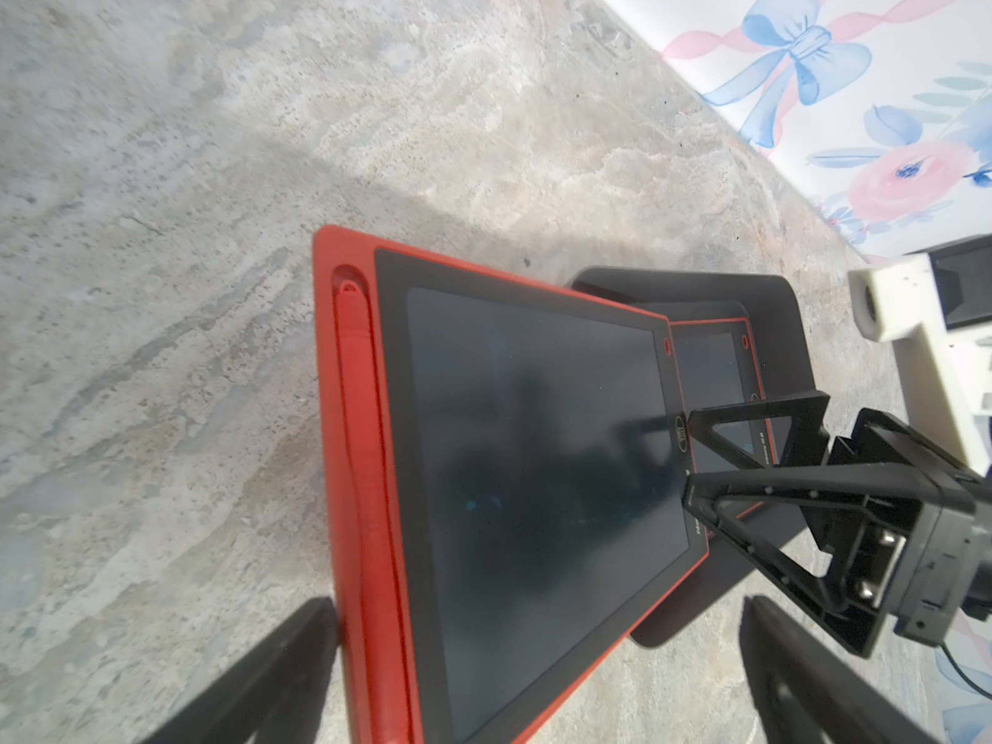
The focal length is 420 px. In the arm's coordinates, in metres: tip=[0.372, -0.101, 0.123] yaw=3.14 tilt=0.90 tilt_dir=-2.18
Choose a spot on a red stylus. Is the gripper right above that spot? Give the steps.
Red stylus: at (366, 449)
Where the gripper would land: (502, 597)
Offset right in the image ≈ -0.039 m
Offset up in the image ≈ 0.034 m
Image right, in the arm's axes = (cos(yaw), sin(yaw)) = (cos(3.14), sin(3.14)) = (-1.000, 0.002)
Image up, in the arm's axes = (-sin(yaw), cos(yaw)) = (-0.002, -1.000)
Move = offset right × image right + offset up × image up = -0.039 × (-1.000, 0.002) + 0.034 × (-0.002, -1.000) = (0.039, -0.034) m
Target = tip + move = (0.372, -0.101) + (0.039, -0.034) = (0.411, -0.135) m
Distance to move = √(0.039² + (-0.034)²) = 0.052 m
Lined up (within 0.02 m)? 0.052 ≥ 0.02, so no
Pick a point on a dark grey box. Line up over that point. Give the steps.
Dark grey box: at (788, 305)
Where the gripper would land: (502, 597)
Offset right in the image ≈ 0.304 m
Offset up in the image ≈ 0.161 m
Image right, in the arm's axes = (cos(yaw), sin(yaw)) = (cos(3.14), sin(3.14)) = (-1.000, 0.002)
Image up, in the arm's axes = (-sin(yaw), cos(yaw)) = (-0.002, -1.000)
Move = offset right × image right + offset up × image up = 0.304 × (-1.000, 0.002) + 0.161 × (-0.002, -1.000) = (-0.304, -0.160) m
Target = tip + move = (0.372, -0.101) + (-0.304, -0.160) = (0.068, -0.261) m
Distance to move = √((-0.304)² + (-0.160)²) = 0.344 m
Lined up before moving (within 0.02 m)? 0.344 ≥ 0.02, so no
